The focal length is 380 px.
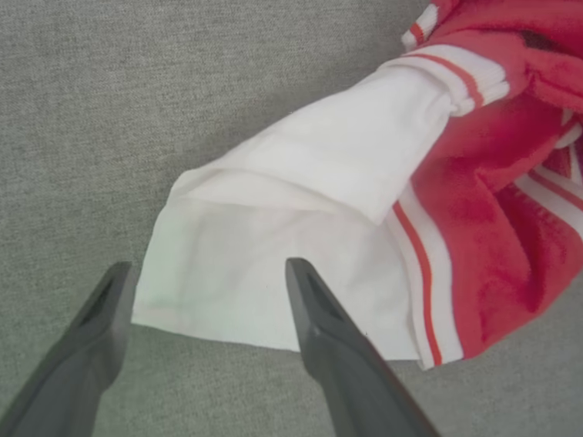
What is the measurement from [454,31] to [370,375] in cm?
14.7

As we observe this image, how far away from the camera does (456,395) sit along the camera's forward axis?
0.20 m

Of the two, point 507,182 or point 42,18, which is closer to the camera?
point 42,18

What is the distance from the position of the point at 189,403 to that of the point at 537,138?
0.619 ft

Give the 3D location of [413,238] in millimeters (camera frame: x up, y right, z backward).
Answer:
(-8, 52, -179)

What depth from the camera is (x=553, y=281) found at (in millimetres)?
182

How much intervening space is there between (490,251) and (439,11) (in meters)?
0.11

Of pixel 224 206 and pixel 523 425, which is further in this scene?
pixel 523 425

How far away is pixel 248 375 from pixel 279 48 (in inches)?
5.85

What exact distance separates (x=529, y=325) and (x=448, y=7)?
0.523ft

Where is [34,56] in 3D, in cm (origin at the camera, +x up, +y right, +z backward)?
(6.8, -10.6, -13.8)

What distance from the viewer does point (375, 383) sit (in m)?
0.07

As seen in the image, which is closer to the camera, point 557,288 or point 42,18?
point 42,18

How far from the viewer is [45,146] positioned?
5.46 inches

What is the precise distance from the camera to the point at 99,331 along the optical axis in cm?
7.1

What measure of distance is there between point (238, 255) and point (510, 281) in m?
0.12

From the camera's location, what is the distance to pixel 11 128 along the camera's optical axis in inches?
5.26

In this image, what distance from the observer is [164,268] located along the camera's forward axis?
0.500 ft

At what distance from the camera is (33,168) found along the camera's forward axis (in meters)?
0.14

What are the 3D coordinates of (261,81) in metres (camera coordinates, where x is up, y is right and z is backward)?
(0.063, -0.014, -0.173)

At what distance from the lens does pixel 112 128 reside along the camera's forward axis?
0.487 feet
